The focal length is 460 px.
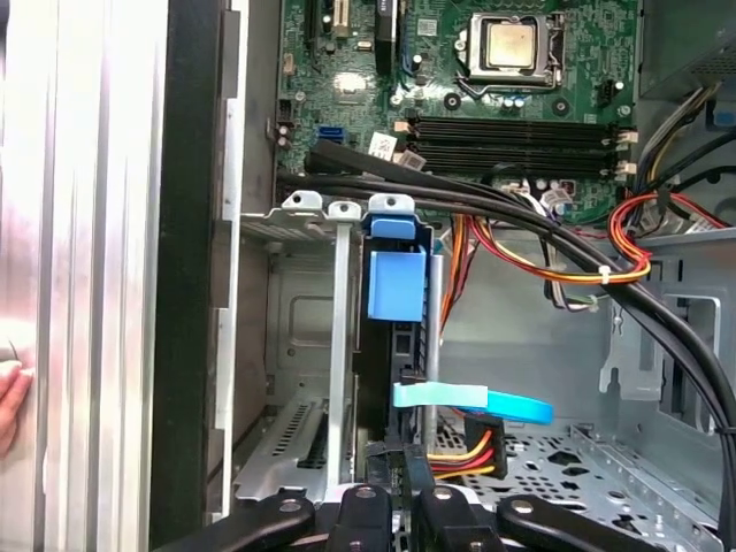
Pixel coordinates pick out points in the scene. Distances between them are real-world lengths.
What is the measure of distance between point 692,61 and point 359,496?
0.311 m

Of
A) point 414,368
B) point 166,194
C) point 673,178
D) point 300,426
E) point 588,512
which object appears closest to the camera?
point 166,194

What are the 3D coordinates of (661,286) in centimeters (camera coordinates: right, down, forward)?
(17.8, 0.3, 27.4)

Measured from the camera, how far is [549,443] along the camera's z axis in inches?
12.11

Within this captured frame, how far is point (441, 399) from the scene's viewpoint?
166 millimetres

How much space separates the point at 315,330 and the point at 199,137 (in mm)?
193

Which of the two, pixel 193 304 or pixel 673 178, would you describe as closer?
pixel 193 304

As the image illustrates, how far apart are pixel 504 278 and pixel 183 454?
0.245 m

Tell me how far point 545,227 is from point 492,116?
105mm

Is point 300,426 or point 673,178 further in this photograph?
point 673,178

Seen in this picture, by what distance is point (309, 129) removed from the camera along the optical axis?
1.029 feet

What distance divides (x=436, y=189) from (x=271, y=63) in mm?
146

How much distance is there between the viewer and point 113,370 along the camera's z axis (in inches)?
13.14

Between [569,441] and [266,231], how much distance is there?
0.814 feet

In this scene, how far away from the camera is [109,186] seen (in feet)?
1.092

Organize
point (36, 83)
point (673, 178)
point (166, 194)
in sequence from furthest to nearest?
point (36, 83), point (673, 178), point (166, 194)

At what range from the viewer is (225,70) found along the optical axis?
162 mm

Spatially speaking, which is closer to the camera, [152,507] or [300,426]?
[152,507]

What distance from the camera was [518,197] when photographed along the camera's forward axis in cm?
28.5

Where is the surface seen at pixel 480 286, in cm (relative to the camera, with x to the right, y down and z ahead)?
(8.1, 0.4, 33.0)

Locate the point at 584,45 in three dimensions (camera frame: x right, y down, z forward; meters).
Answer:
(0.150, -0.164, 0.312)

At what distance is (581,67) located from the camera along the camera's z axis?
0.312 meters

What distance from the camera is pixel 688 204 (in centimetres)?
26.9
